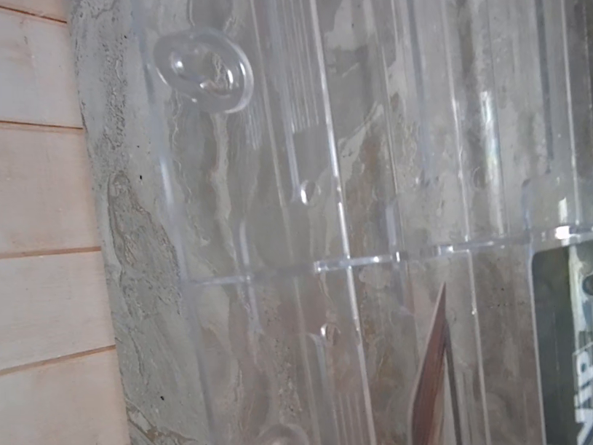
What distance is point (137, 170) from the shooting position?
1.066 ft

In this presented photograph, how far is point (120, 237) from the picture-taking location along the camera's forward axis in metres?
0.34

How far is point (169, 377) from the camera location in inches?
12.65

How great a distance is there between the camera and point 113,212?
1.143 ft

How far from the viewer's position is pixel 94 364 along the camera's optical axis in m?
0.40

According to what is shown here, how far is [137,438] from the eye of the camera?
355 millimetres

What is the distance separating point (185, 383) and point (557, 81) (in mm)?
255

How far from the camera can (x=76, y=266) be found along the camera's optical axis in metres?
0.39

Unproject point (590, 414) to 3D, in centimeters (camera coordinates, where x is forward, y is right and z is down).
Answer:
(13.1, 9.1, 5.5)

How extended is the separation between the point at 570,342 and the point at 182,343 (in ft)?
0.76

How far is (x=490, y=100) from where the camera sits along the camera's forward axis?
16.9 centimetres

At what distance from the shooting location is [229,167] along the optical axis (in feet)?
0.88

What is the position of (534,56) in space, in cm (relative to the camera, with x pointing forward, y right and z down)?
(15.8, 7.8, -5.1)

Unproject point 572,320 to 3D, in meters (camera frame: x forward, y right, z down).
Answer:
(0.135, 0.085, 0.028)
